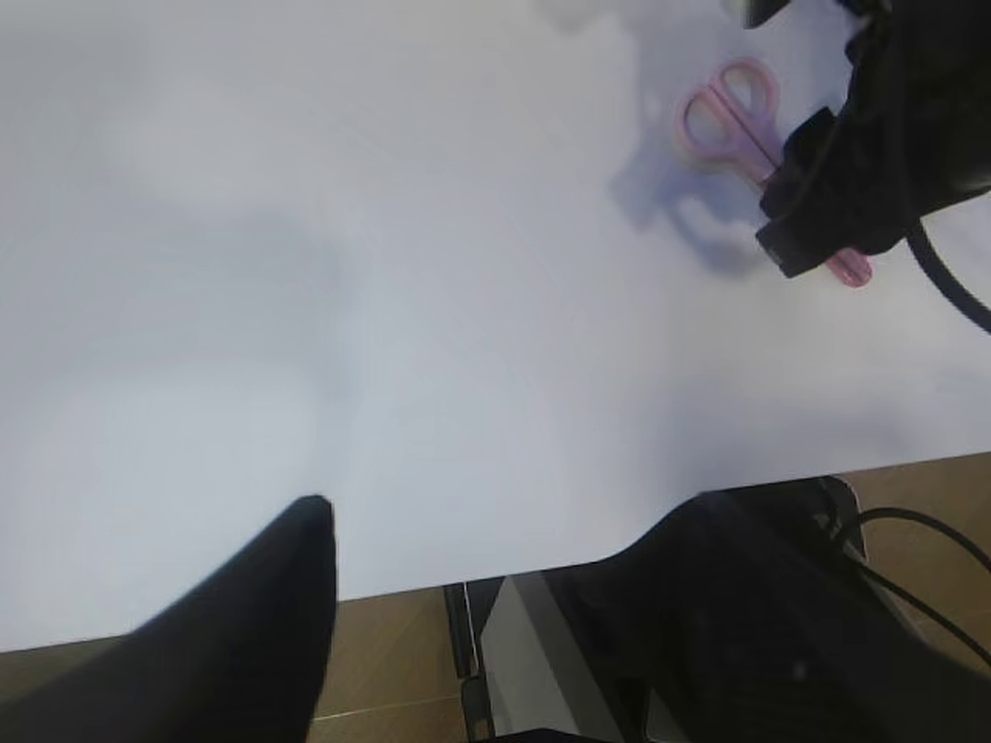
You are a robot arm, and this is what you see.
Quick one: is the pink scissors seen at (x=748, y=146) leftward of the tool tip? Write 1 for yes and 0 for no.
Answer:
0
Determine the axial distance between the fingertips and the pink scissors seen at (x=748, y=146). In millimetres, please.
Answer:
Roughly 270mm
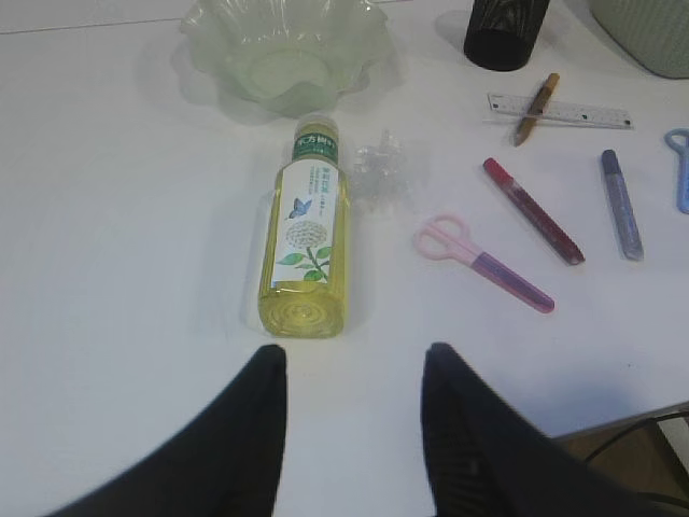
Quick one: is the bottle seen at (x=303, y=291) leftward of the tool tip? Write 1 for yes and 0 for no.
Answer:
1
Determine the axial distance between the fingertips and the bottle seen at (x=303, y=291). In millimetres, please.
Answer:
Roughly 210mm
